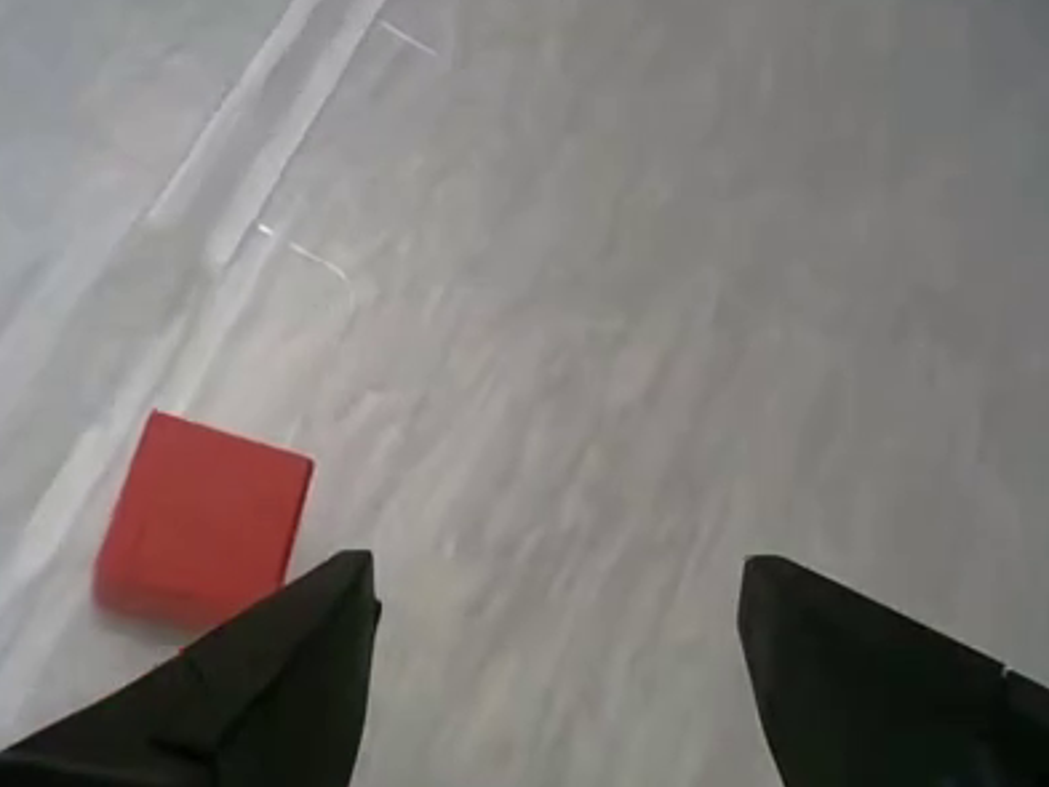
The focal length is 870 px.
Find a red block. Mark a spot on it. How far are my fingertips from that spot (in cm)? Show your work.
Where the fingertips would meet: at (544, 603), depth ≈ 11.0 cm
Red block: at (209, 513), depth ≈ 14.3 cm
Forward = object depth - fingertip depth = 14.3 - 11.0 = 3.3 cm
Right of the fingertips ≈ -5.2 cm
Down from the fingertips ≈ -0.9 cm
Total distance = √(forward² + right² + down²) = √(3.3² + (-5.2)² + (-0.9)²) = 6.2 cm
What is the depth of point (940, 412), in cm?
27.2
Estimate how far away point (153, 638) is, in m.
0.161
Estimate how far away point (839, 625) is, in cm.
8.3
